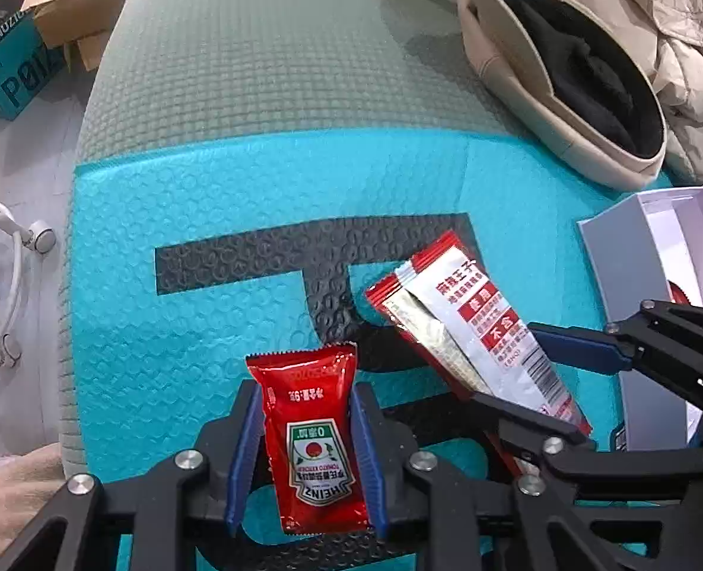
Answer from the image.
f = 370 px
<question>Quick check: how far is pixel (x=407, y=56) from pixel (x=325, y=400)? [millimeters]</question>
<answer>255 mm.</answer>
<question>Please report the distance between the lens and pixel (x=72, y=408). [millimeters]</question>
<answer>133 mm.</answer>
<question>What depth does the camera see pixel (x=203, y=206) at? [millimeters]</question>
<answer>173 mm.</answer>
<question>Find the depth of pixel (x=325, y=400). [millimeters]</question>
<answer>118 mm.</answer>
